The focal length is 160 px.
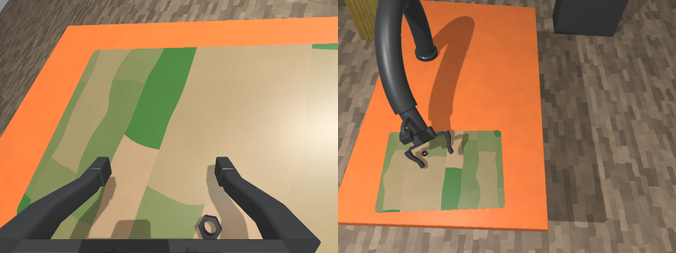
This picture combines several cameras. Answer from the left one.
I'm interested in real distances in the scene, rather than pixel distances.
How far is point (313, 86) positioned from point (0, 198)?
1.381 feet

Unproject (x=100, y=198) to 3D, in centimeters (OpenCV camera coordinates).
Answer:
(-7.6, 8.2, 17.8)

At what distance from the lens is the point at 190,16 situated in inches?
46.14

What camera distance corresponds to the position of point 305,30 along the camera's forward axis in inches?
6.11

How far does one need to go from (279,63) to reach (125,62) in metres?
0.198

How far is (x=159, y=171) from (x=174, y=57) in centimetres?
14.5

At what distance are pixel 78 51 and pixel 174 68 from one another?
0.211 meters

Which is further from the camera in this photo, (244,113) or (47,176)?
(47,176)

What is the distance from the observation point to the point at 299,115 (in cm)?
13.2

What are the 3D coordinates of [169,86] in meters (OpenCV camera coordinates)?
(0.001, -0.048, 0.194)

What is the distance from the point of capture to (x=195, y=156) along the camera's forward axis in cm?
15.4

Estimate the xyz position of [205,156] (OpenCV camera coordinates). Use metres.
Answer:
(0.036, 0.029, 0.151)

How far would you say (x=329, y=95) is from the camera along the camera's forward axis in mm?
129

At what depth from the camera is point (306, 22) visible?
157 mm

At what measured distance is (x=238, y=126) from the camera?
0.148 m

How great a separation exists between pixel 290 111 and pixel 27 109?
401 millimetres

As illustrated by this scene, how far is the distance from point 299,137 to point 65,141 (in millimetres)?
278

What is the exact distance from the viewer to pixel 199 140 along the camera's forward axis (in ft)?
0.518

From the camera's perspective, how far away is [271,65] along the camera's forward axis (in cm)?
15.6
